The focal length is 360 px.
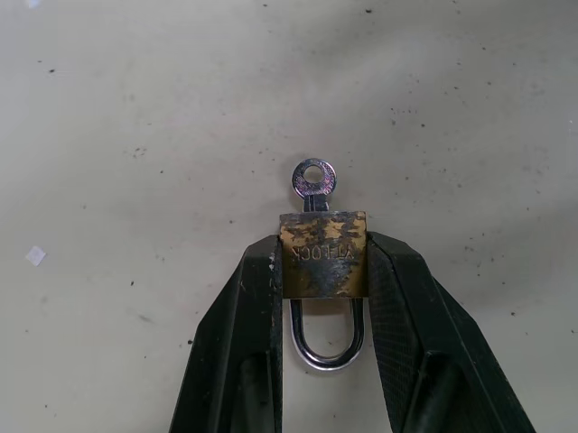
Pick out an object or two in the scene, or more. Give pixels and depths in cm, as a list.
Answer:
- brass padlock [322,255]: 9.2 cm
- silvery shackle [325,338]: 10.1 cm
- key [313,180]: 10.9 cm

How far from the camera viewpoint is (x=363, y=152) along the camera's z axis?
0.364 feet

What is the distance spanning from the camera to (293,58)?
118 millimetres

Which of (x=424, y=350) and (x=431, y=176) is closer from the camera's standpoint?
(x=424, y=350)

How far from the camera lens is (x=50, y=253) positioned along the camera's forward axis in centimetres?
11.2

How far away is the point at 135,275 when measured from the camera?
0.108 metres

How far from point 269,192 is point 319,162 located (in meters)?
0.018

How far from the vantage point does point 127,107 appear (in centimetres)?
11.9

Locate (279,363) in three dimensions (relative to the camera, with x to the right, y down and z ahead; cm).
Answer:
(-0.2, 2.9, 7.0)

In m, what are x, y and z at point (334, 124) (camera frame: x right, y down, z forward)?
(0.014, -0.030, 0.113)

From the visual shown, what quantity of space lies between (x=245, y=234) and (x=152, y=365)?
4.7cm

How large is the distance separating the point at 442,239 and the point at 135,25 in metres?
0.126

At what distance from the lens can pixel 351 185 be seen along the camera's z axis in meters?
0.110

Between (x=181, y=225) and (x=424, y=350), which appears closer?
(x=424, y=350)

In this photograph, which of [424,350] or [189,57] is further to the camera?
[189,57]

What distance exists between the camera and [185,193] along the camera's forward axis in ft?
0.368

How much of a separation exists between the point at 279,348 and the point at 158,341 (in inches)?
1.90

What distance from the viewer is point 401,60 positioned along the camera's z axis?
4.58 inches
